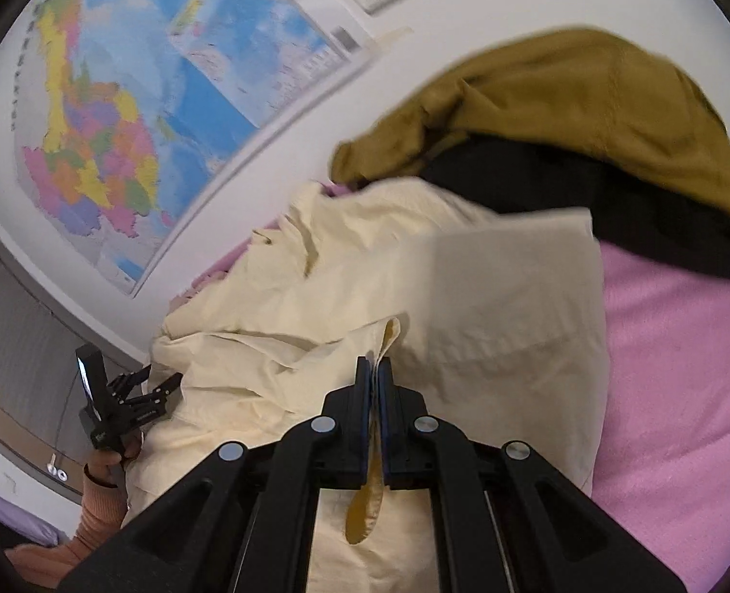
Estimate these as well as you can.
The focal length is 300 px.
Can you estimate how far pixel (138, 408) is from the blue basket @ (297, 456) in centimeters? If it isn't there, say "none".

none

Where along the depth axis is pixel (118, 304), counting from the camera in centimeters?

74.7cm

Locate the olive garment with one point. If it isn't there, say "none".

(562, 107)

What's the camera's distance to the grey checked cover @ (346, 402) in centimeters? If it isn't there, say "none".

none

